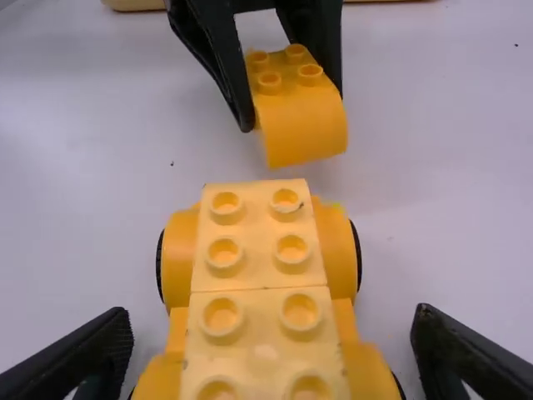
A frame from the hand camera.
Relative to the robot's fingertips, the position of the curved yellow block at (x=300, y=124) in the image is higher.
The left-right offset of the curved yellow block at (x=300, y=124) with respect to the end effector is 1.1 cm right.
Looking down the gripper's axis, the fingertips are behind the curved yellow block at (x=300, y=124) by 4.9 cm.
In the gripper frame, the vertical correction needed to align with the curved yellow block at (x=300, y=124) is 4.7 cm up.
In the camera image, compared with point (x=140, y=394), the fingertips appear higher.
